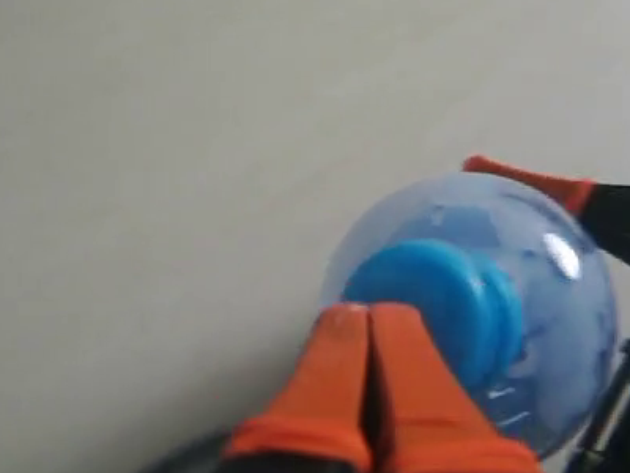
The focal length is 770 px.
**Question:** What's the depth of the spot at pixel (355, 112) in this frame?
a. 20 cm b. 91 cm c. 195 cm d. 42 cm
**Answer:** d

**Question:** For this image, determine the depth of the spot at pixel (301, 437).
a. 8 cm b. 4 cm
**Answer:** a

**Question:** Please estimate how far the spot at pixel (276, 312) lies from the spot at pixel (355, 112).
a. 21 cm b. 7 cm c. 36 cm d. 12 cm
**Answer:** d

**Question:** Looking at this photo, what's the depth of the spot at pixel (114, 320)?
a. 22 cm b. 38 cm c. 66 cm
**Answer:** b

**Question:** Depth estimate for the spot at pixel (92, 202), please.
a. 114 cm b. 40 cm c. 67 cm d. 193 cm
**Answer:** b

